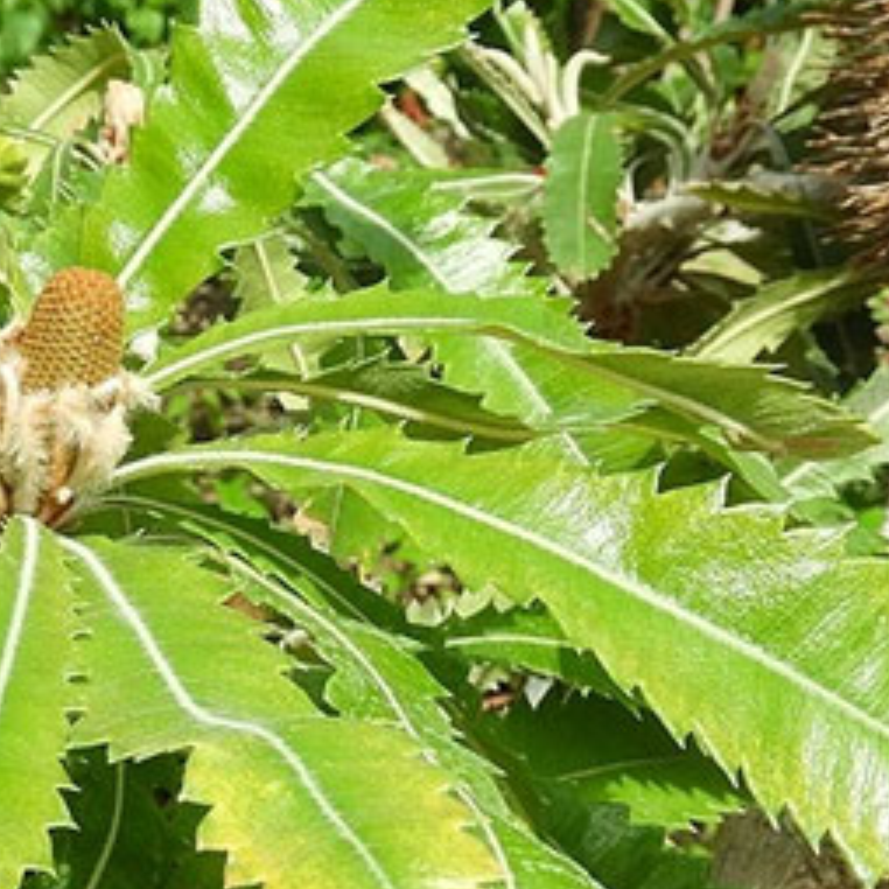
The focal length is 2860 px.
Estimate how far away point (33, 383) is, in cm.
89.6
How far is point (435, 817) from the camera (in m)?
0.717
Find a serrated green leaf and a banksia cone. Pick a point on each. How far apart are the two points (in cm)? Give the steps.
Serrated green leaf: at (540, 344), depth ≈ 88.4 cm
Banksia cone: at (75, 330), depth ≈ 89.1 cm
Difference in the image plane ≈ 14.4 cm
Depth difference = 89.1 - 88.4 = 0.7 cm
Distance = √(difference in the image plane² + depth difference²) = √(14.4² + 0.7²) = 14.4 cm
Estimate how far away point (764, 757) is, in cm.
79.6
